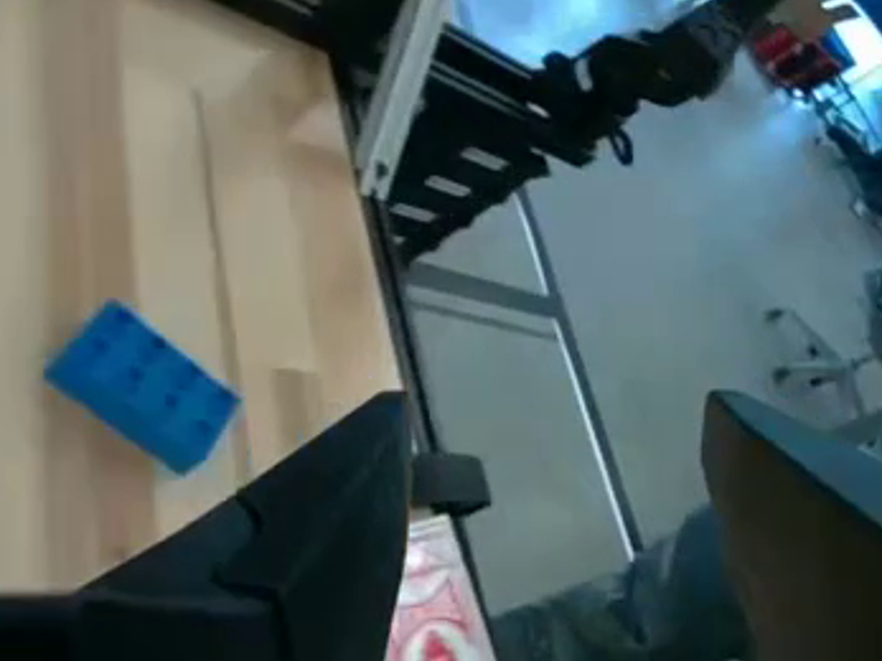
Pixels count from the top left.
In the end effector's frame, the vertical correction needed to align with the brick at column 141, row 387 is 0.085 m down.
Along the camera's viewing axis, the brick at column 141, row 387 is 0.299 m out.
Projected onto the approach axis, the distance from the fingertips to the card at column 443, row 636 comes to 0.176 m.
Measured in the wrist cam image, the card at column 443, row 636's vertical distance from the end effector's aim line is 0.206 m down.
